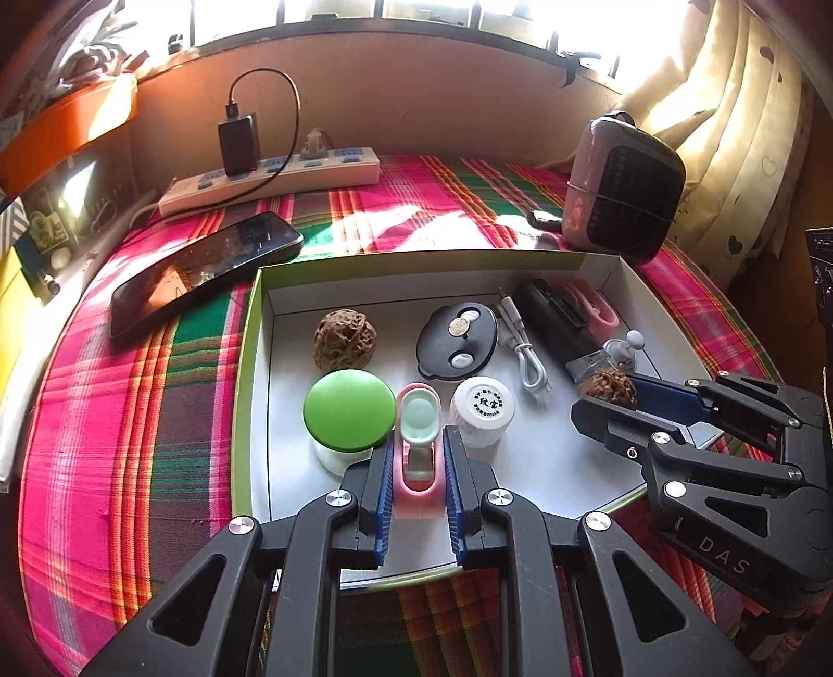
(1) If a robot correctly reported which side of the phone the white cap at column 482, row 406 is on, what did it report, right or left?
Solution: Right
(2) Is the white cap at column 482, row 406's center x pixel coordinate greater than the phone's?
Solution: Yes
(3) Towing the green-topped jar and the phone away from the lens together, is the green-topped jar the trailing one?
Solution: Yes
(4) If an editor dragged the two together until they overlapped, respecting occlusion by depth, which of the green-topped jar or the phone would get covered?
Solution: The phone
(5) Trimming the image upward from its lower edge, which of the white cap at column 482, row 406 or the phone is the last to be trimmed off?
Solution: The phone
